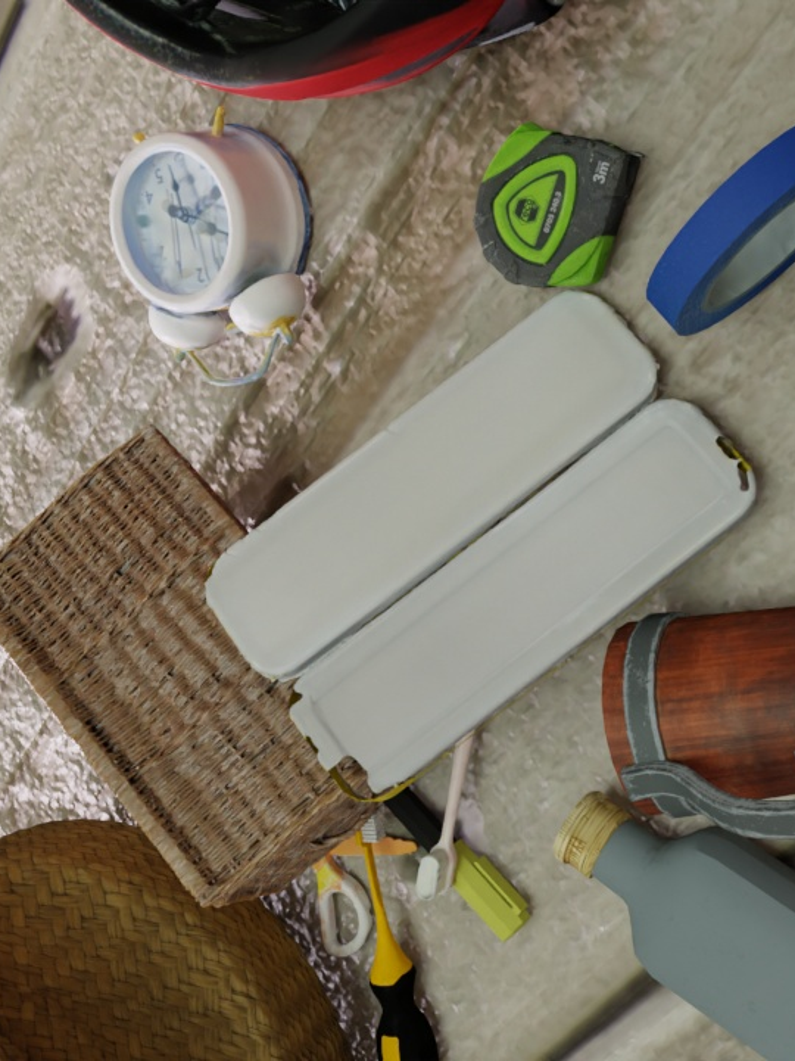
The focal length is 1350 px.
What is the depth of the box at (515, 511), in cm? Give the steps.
Opposite edges: (293, 726), (699, 407)
Actual span ≈ 21.0 cm
Span in pixels = sqrt((699 - 293)^2 + (726 - 407)^2) = 516 px
Depth = focal length * actual span / span in pixels = 1350 * 21.0 / 516 = 54.9 cm
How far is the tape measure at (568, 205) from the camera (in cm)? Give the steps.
Opposite edges: (573, 136), (524, 286)
Actual span ≈ 6.5 cm
Span in pixels = sqrt((573 - 524)^2 + (286 - 136)^2) = 158 px
Depth = focal length * actual span / span in pixels = 1350 * 6.5 / 158 = 55.5 cm
